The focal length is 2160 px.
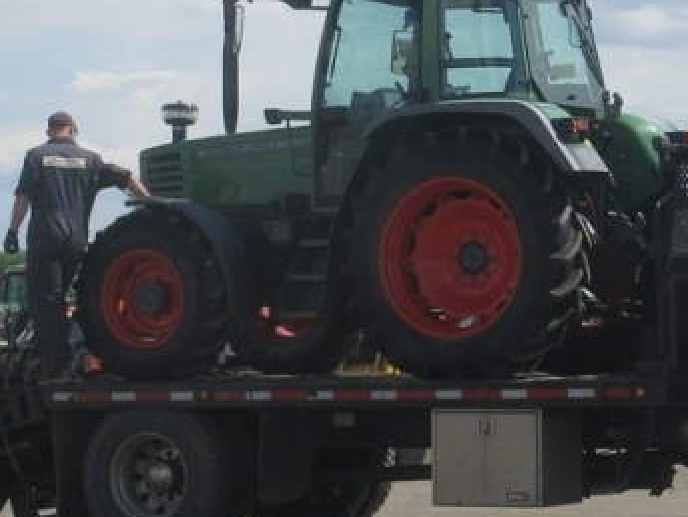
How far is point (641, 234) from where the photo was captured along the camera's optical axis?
1257cm

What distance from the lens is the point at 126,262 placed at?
1400 cm

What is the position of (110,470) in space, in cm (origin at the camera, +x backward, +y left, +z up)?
(-1379, 147, -133)

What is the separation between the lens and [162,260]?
1381 cm

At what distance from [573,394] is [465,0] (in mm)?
2553

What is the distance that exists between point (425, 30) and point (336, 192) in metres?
1.19

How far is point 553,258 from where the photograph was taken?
1204 centimetres

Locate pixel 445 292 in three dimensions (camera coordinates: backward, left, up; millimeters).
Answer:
(-12662, -595, -199)

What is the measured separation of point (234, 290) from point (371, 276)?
3.84 feet

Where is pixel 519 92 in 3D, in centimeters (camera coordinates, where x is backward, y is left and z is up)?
(-1284, -104, 99)

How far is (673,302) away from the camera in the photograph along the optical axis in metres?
12.3

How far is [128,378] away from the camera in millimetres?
13939

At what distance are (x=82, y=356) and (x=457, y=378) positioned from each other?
7.08 meters

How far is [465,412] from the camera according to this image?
494 inches

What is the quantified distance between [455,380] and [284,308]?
1445mm

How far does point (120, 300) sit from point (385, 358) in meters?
2.01

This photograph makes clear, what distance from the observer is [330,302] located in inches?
520

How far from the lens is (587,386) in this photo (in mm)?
12214
